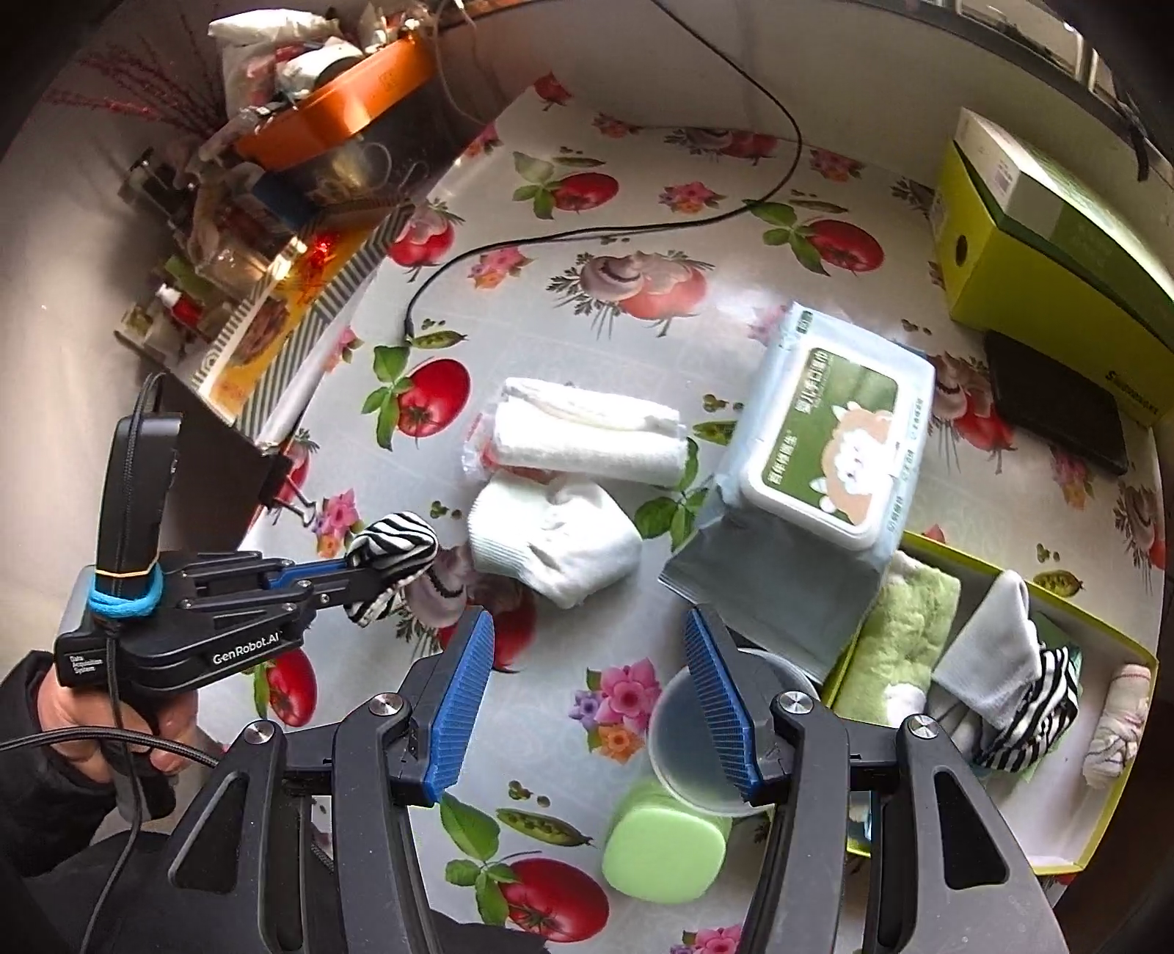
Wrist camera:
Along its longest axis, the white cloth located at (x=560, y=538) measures 3.5 inches.
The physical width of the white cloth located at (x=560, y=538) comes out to 2.5 inches.
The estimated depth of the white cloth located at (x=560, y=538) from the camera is 8.7 inches.
